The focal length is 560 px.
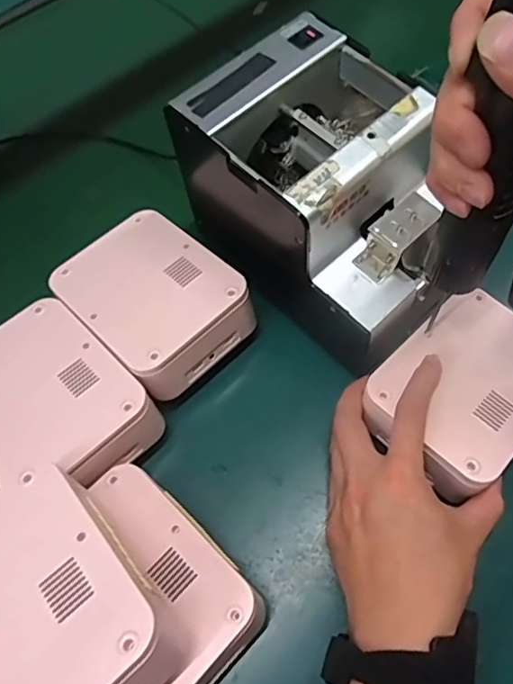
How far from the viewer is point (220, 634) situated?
0.301 m

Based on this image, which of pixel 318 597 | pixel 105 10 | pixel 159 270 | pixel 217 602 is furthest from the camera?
pixel 105 10

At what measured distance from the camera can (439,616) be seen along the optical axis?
278 millimetres

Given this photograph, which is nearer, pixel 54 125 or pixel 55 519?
pixel 55 519

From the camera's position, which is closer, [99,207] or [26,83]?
[99,207]

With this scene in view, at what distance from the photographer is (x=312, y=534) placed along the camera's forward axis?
1.242 ft

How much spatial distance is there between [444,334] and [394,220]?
3.30 inches

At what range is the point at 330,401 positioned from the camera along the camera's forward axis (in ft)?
1.354

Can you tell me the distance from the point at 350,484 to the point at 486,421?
0.313 feet

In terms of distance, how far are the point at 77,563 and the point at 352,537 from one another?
0.143 metres

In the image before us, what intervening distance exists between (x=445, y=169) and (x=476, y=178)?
0.015 m

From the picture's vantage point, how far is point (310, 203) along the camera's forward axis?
1.024 ft

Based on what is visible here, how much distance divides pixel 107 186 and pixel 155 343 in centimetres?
24.0

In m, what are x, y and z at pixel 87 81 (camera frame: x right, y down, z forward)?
(-0.266, -0.419, 0.939)

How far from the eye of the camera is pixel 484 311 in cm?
38.1

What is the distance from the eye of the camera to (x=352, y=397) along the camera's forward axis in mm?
368

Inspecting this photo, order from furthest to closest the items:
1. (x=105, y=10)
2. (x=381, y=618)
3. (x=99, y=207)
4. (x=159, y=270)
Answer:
(x=105, y=10)
(x=99, y=207)
(x=159, y=270)
(x=381, y=618)

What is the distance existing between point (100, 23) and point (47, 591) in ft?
2.835

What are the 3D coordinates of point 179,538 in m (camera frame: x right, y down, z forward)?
(-0.043, 0.114, 0.332)

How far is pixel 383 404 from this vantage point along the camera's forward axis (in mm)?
344

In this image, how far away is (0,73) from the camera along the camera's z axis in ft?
2.904

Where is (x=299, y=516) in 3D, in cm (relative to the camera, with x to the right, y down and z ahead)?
(3.1, 11.9, 38.4)

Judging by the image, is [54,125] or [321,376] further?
[54,125]
